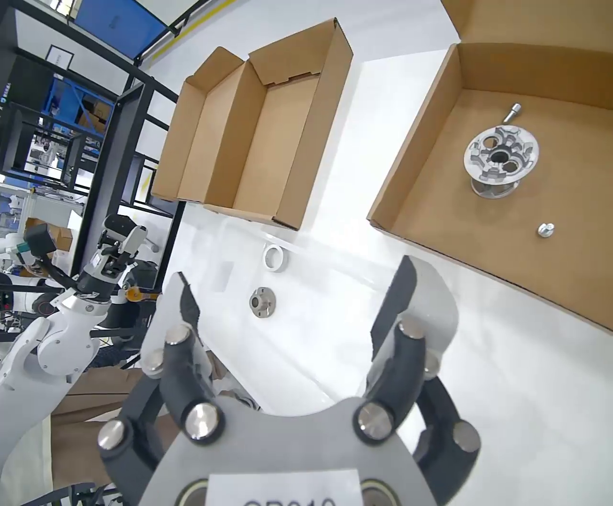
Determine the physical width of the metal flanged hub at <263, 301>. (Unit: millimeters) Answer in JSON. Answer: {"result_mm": 48}
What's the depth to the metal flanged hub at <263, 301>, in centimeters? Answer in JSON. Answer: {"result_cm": 40.2}
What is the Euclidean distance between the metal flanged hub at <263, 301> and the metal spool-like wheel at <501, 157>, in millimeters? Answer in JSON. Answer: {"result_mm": 365}
